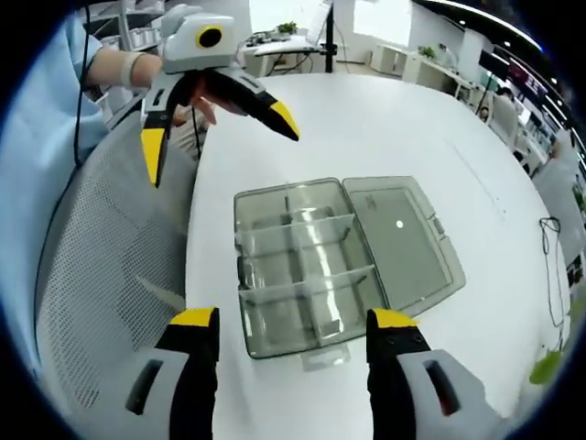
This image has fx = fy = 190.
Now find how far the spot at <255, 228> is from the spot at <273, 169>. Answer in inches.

About 4.1 inches

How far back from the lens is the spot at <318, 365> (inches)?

About 4.6 inches

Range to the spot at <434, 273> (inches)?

About 6.5 inches

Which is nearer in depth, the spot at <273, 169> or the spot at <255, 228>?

The spot at <255, 228>

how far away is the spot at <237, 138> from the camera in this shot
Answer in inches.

About 13.1 inches

